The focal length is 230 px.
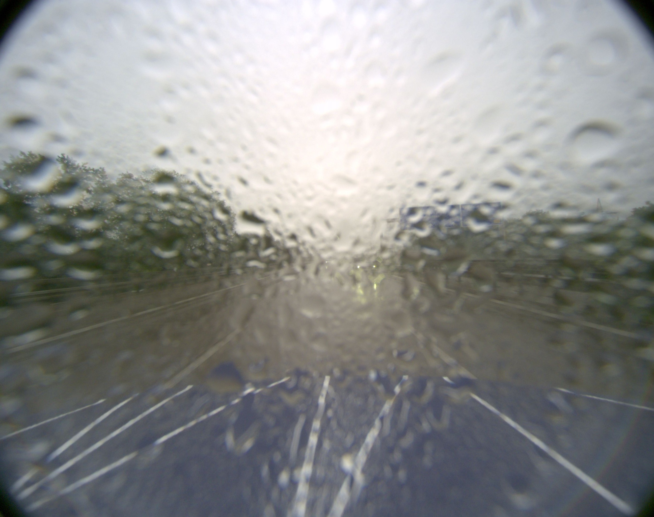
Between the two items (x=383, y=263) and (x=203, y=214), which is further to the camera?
(x=203, y=214)

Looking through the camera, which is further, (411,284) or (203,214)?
(203,214)

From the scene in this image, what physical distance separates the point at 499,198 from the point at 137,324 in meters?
46.7

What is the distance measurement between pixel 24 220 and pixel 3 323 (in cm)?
4114

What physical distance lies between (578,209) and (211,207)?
107111mm

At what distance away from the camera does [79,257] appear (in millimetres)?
32264

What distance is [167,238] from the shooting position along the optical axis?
3008cm

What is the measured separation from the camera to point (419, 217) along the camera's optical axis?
123 feet

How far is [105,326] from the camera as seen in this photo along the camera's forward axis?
6342 mm

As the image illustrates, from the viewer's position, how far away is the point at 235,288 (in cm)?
1413

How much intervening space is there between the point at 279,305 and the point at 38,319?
24.7ft

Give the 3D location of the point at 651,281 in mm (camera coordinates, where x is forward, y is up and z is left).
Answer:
(4686, -410, -6585)

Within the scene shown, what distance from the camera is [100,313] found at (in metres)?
8.12

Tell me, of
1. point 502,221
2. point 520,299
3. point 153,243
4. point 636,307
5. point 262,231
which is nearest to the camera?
point 636,307

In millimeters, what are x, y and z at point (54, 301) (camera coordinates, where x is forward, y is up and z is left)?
(8123, -1439, 9697)

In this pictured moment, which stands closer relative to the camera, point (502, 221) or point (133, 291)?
point (133, 291)

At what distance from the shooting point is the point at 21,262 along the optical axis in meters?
28.8

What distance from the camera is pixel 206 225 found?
38.8 metres

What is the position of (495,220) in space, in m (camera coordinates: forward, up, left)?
(37.23, 6.63, -27.17)

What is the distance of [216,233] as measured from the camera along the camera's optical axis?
45851mm

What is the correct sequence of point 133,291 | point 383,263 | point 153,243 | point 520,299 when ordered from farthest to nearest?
1. point 153,243
2. point 383,263
3. point 133,291
4. point 520,299

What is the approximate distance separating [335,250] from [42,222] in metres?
41.4

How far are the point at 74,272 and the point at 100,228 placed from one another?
14.8 m
